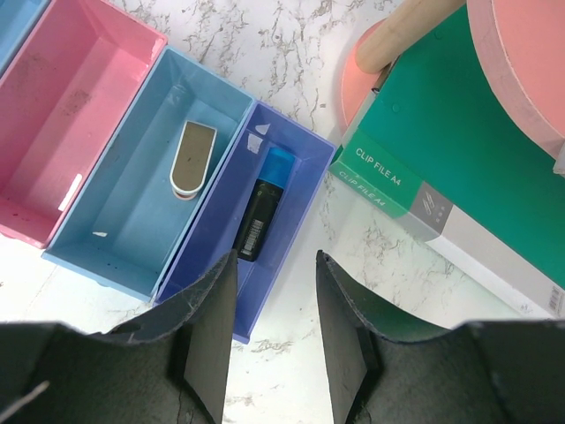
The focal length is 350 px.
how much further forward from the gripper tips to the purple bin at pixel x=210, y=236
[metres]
0.11 m
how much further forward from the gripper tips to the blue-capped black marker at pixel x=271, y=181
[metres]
0.14 m
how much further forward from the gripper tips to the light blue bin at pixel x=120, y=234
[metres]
0.10 m
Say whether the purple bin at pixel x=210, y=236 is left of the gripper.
yes
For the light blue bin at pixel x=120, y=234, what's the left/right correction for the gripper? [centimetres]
14 cm left
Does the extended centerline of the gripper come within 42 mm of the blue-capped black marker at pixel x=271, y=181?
no
